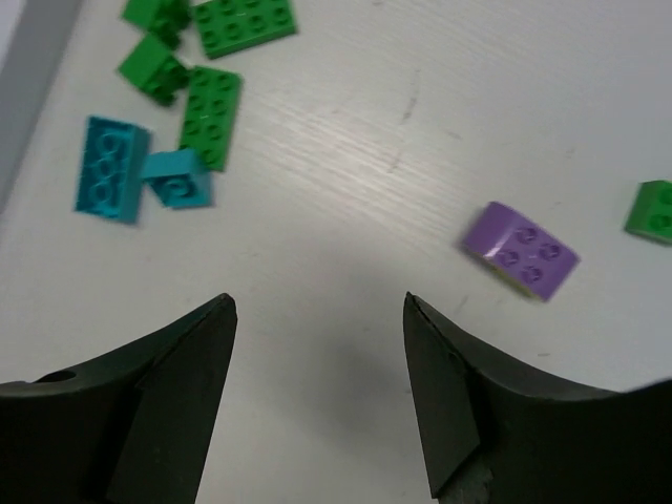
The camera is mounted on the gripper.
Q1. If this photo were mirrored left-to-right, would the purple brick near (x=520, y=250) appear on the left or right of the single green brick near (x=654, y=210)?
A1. right

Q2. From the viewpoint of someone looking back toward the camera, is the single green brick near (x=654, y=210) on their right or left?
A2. left

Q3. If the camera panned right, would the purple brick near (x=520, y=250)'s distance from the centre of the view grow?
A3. no

